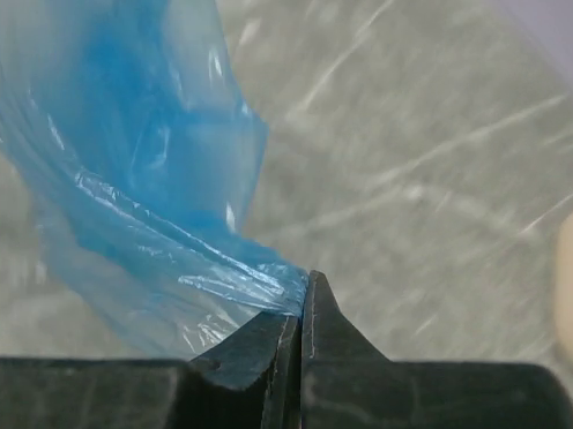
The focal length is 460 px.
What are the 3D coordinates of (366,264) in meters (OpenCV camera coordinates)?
(0.070, 0.044, 0.390)

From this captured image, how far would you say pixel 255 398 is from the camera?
46 millimetres

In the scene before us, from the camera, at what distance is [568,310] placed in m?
0.412

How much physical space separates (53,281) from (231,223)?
154 millimetres

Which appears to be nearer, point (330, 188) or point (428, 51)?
point (330, 188)

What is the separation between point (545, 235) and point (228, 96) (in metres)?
0.353

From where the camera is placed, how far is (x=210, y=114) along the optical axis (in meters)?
0.275

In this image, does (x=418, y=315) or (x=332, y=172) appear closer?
(x=418, y=315)

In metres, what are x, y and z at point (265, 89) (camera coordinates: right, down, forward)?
(-0.019, -0.115, 0.422)

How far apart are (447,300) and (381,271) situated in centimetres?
6.8

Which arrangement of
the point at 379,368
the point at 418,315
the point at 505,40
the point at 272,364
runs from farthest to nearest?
the point at 505,40
the point at 418,315
the point at 272,364
the point at 379,368

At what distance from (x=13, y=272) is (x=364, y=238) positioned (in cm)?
26.9

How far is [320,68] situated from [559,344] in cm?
35.2

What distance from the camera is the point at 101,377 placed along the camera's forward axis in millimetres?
34

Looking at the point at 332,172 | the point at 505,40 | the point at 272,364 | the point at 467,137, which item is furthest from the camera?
the point at 505,40

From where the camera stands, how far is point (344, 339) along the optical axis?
0.292ft

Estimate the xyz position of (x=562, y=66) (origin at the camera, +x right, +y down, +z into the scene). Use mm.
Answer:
(336, -181, 528)

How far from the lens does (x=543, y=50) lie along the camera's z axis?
1.735ft

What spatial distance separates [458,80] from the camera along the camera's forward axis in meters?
0.481

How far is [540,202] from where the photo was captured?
0.455 m

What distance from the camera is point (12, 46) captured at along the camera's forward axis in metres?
0.239

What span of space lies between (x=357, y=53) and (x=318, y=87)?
64mm

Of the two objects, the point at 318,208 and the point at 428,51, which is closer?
the point at 318,208
